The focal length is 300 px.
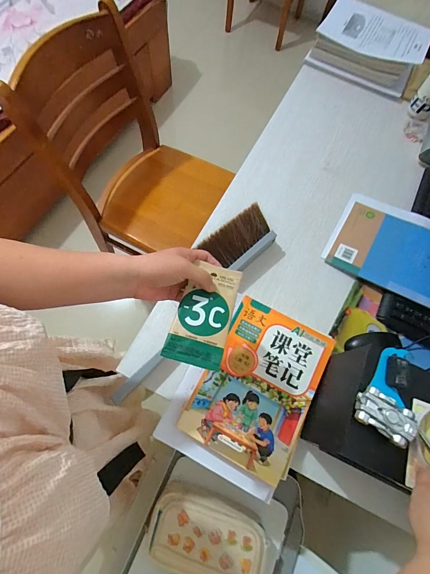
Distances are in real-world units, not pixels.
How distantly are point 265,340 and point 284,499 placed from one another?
355 millimetres

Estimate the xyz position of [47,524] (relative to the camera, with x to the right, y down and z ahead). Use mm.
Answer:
(-121, 172, 228)

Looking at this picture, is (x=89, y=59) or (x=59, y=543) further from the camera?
(x=89, y=59)

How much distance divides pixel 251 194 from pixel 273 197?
54mm

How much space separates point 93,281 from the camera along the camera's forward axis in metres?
0.363

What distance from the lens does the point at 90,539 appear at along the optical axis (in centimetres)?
26.7

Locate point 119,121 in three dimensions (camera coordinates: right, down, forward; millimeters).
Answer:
(-319, -551, 993)

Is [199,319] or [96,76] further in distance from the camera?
[96,76]

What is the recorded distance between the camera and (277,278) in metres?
0.644

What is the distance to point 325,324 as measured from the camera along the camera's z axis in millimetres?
610

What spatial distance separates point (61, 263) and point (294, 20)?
2392 mm

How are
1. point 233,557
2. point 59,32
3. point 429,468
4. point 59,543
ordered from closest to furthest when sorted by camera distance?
point 59,543 < point 429,468 < point 233,557 < point 59,32

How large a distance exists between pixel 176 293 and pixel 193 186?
76.2 cm

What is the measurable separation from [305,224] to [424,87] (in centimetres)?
50.0

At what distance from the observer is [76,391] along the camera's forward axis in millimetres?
422

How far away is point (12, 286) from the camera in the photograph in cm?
35.1

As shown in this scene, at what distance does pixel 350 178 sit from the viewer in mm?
730

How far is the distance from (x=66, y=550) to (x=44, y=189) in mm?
1352

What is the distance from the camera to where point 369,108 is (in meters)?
0.821

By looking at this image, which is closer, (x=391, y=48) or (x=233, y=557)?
(x=233, y=557)

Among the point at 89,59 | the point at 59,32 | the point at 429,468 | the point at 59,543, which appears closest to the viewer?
the point at 59,543

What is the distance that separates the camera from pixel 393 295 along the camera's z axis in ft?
2.045

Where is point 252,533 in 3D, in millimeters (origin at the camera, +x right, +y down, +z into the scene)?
(69, 452, 572)
